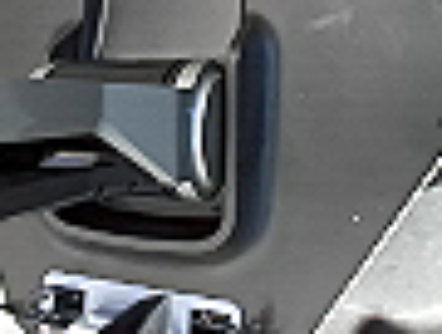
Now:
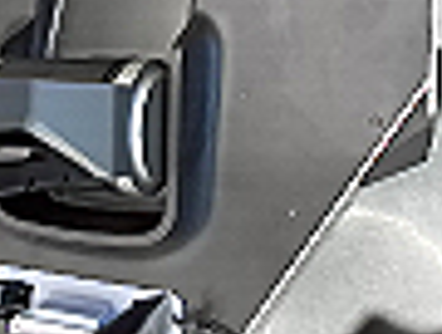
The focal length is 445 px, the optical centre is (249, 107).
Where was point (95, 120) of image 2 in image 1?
[160, 125]
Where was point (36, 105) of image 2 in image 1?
[107, 108]
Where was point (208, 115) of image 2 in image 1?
[265, 118]
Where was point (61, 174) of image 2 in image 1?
[129, 179]
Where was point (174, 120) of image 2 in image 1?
[232, 123]
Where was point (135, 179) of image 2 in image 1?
[194, 183]
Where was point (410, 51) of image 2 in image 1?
out of view
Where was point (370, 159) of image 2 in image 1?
[439, 162]
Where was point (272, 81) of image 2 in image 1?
[331, 82]
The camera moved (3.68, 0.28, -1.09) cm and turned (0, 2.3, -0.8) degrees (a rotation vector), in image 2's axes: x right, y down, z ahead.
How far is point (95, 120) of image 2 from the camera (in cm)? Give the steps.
Match in image 1: (160, 125)
Lens distortion: small
With the camera's turn undone = (160, 125) rotated by (0, -2.3, 0.8) degrees = (141, 124)
Shift in x = 141 - 95 = 46 px
Pixels from centre = 141 - 249 = -108 px
Depth = (focal length * move right - pixels from centre * move ahead) / shift = (445 * 3.68 - (-108) * (-1.09)) / 46 = (1637.6 - 117.72) / 46 = 1519.88 / 46 = 33.0 cm
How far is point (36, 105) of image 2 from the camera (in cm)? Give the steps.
Match in image 1: (107, 108)
Lens distortion: small
With the camera's turn undone = (107, 108) rotated by (0, -2.3, 0.8) degrees = (87, 106)
Shift in x = 87 - 36 = 51 px
Pixels from centre = 87 - 249 = -162 px
Depth = (focal length * move right - pixels from centre * move ahead) / shift = (445 * 3.68 - (-162) * (-1.09)) / 51 = (1637.6 - 176.58) / 51 = 1461.02 / 51 = 28.6 cm
